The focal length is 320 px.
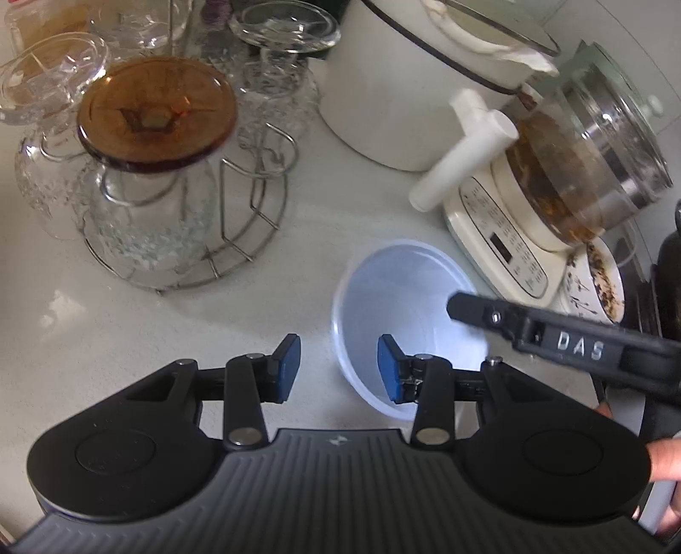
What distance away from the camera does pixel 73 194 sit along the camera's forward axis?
17.7 centimetres

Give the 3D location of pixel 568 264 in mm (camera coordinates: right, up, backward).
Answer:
(281, 4, -320)

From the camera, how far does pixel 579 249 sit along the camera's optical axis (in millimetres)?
307

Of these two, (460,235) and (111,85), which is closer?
(111,85)

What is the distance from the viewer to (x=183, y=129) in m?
0.086

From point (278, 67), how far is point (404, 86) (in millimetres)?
100

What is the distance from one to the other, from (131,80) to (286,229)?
163 mm

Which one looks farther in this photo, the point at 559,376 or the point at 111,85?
the point at 559,376

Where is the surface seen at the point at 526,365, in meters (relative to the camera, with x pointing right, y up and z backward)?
(0.193, -0.100, -0.281)

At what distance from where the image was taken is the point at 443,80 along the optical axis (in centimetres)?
18.9

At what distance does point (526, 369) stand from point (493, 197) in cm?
17.9

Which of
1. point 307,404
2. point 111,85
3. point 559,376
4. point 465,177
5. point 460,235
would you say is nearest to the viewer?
point 111,85

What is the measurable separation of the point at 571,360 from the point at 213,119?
0.160 metres

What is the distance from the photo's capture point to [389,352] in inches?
4.83

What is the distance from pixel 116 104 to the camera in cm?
7.6

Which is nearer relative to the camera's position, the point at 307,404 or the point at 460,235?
the point at 307,404

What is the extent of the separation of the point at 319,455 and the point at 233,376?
0.140ft

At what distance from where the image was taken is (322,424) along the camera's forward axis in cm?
19.5

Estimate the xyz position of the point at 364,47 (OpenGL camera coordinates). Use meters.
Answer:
(0.018, 0.169, -0.202)

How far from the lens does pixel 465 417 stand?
22.8 centimetres

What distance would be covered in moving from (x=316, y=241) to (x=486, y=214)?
0.163 m

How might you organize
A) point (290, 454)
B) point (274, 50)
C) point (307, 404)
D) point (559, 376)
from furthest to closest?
point (559, 376)
point (307, 404)
point (274, 50)
point (290, 454)

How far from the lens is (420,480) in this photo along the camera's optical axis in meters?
0.047
